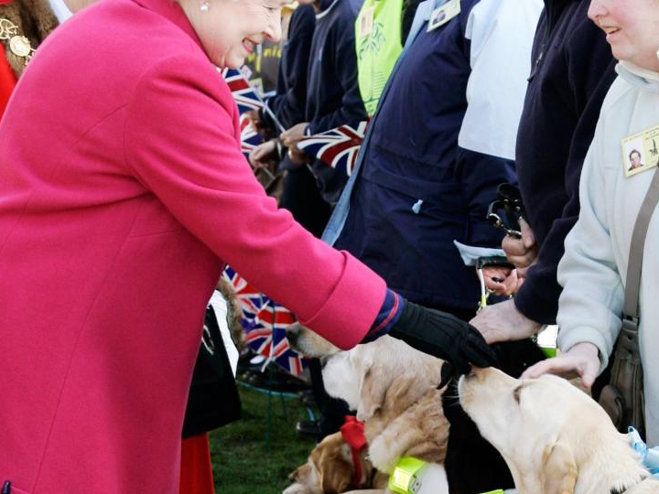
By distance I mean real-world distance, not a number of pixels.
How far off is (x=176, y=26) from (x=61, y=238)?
464mm

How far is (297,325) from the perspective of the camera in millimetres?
4082

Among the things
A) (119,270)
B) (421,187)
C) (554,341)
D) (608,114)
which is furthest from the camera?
(421,187)

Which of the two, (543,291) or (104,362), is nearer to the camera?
(104,362)

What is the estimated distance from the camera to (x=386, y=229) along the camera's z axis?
3.95 meters

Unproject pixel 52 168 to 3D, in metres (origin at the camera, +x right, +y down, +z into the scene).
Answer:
(-0.51, -0.15, 2.07)

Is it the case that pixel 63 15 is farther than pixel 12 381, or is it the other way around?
pixel 63 15

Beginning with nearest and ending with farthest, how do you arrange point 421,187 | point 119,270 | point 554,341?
point 119,270
point 554,341
point 421,187

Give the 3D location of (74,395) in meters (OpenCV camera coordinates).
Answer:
(-0.48, 0.28, 2.08)

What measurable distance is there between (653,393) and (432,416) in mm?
1206

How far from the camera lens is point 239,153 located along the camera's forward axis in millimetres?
2129

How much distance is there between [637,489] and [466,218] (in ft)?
5.66

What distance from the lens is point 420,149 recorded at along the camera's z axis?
391 cm

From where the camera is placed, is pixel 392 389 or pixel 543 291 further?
pixel 392 389

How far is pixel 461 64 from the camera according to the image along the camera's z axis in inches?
152

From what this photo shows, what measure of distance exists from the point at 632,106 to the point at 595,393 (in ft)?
2.48

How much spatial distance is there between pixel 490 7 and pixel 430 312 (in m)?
1.74

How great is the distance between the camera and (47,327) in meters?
2.07

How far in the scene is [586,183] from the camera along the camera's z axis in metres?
2.63

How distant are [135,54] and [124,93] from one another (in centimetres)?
8

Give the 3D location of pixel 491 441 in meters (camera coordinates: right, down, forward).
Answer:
(0.41, 0.49, 2.76)

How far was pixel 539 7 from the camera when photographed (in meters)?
3.75

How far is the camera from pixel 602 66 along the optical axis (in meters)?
2.89
